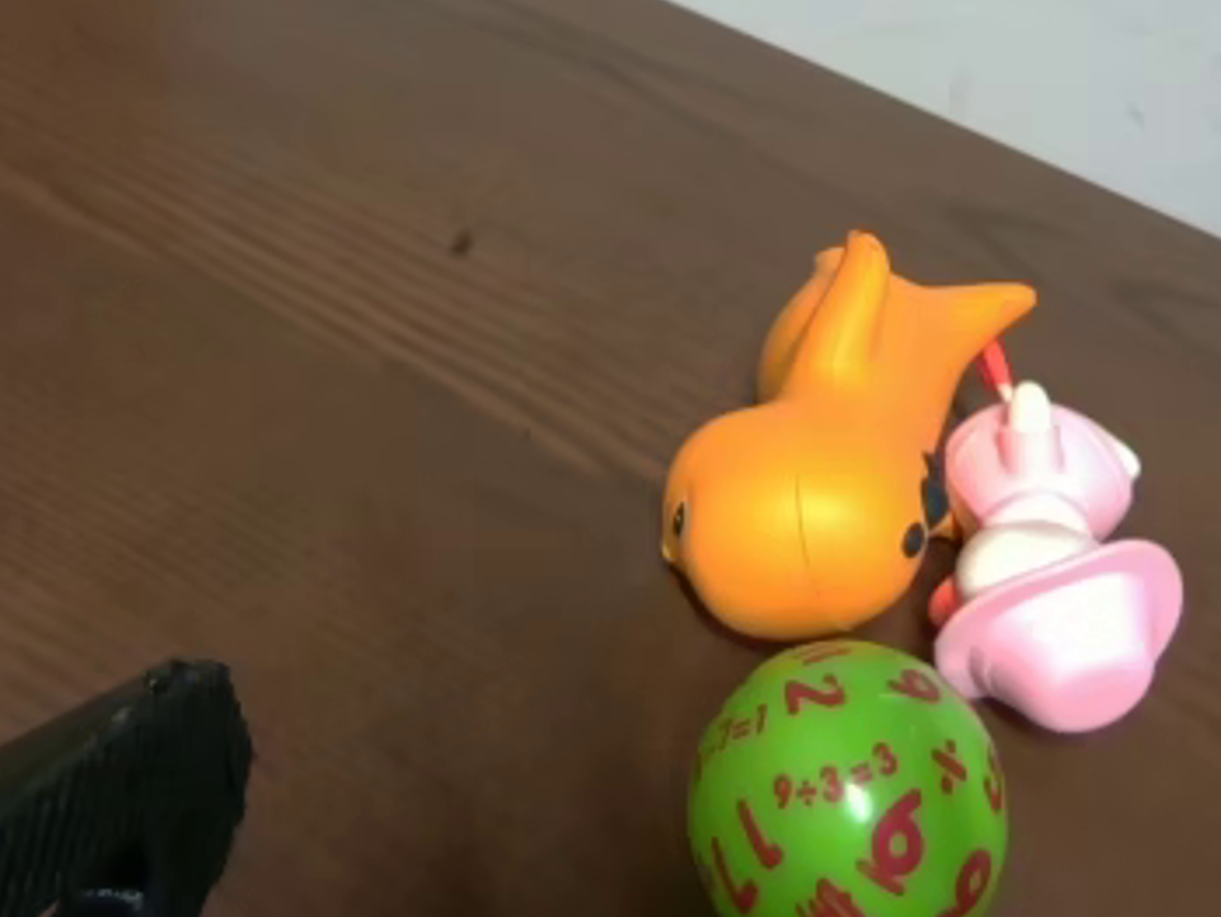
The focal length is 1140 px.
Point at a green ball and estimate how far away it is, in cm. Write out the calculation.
Position in the image: (849, 824)
Edges: (692, 794), (1002, 794)
Size in pixels = 1002 - 692 = 310 px
Real size ≈ 6.2 cm
Distance from the camera = focal length * real size / size in pixels = 1140 * 6.2 / 310 = 22.8 cm
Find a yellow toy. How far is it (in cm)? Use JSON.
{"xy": [797, 528], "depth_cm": 27.4}
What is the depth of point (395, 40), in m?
0.511
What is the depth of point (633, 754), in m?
0.272
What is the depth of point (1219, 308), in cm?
54.2
